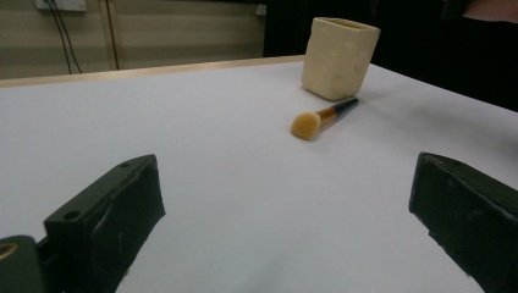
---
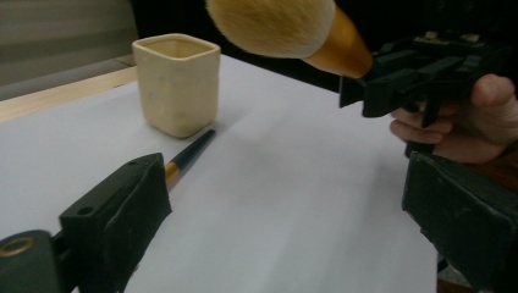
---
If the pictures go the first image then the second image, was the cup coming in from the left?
no

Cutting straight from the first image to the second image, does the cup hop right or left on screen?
left

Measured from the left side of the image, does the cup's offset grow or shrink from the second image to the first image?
grow

